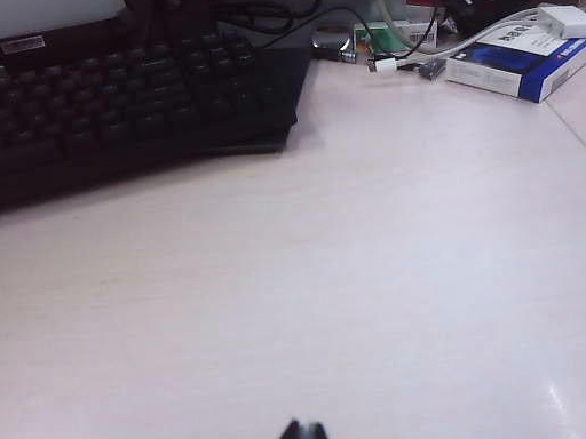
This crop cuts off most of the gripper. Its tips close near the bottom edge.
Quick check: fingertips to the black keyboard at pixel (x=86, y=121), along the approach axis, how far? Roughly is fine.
30 centimetres.
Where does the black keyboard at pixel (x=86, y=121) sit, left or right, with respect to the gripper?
Left.
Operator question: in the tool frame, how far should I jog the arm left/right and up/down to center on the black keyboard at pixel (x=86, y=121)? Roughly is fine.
Left 19 centimetres; down 4 centimetres.
